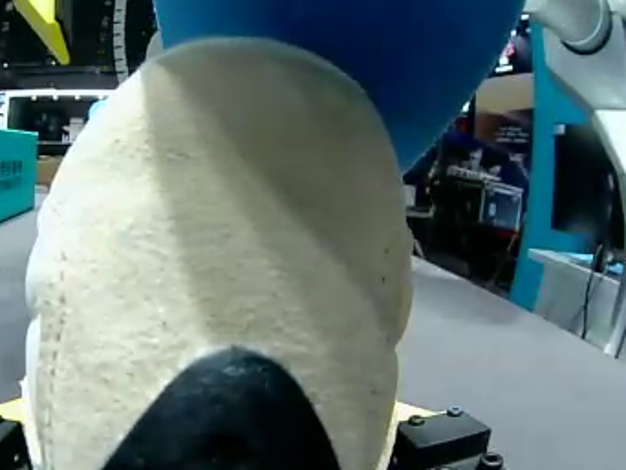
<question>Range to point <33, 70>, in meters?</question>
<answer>Depth: 4.009m.</answer>
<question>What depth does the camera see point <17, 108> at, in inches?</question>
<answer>The camera is 148.4in from point <17, 108>.</answer>
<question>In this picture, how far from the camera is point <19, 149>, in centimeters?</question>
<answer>I'd say 46.7cm.</answer>
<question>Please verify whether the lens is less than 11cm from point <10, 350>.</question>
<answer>No</answer>
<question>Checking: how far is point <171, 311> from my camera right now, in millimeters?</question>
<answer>48mm, roughly.</answer>
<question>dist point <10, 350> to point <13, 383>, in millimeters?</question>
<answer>~34mm</answer>
